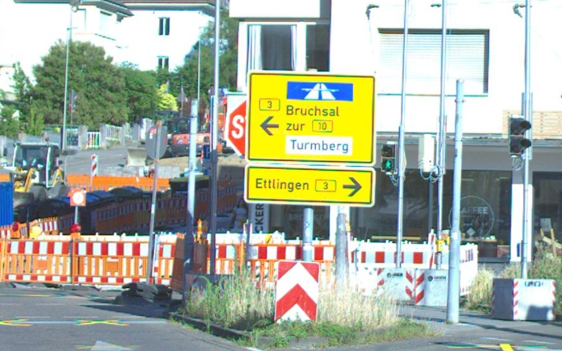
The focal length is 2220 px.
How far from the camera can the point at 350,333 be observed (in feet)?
86.8

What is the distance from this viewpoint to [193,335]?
2809cm

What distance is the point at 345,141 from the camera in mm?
29170

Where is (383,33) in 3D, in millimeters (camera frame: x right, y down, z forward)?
(2284, -3169, 49767)

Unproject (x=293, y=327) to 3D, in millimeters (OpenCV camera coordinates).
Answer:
(147, 1804, 26473)

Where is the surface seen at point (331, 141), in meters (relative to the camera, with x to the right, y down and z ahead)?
(0.66, -0.44, 29.17)

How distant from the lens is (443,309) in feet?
116

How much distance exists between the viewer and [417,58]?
49769mm

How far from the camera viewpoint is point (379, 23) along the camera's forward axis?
49.8 m

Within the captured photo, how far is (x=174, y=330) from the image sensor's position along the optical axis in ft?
96.4

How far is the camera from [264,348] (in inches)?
1007

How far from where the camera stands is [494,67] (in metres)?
49.3
